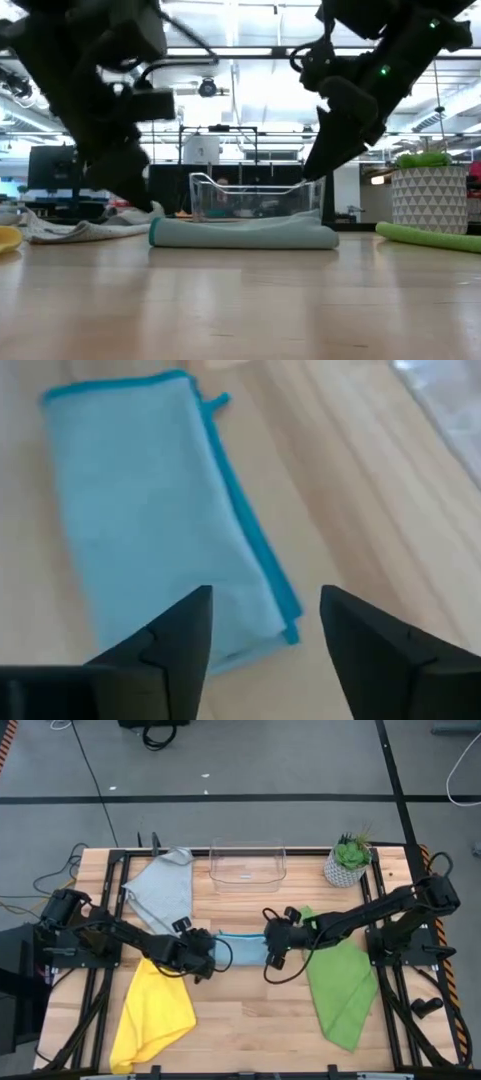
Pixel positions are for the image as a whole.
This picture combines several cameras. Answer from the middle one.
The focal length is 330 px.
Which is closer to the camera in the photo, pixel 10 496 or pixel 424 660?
pixel 424 660

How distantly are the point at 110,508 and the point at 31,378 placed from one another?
0.121 meters

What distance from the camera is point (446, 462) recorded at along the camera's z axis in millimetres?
234

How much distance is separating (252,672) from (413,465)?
181mm

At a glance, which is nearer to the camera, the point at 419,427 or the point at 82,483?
the point at 82,483

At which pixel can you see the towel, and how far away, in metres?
(153, 510), 0.198 metres

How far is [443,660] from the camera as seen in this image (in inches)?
2.35

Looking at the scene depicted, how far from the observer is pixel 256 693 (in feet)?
0.550

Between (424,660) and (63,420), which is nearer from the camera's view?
(424,660)

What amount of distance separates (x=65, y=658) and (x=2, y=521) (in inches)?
3.54

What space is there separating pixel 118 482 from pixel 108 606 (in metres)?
0.078

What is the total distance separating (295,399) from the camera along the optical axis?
0.242 metres

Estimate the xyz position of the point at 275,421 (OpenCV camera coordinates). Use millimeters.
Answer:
(26, -85, 233)

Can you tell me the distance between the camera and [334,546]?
0.202 meters

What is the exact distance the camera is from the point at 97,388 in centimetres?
22.6

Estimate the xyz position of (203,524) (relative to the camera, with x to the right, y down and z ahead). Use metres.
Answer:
(-0.022, -0.009, 0.198)

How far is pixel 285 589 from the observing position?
0.188m

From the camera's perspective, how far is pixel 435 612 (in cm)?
19.3
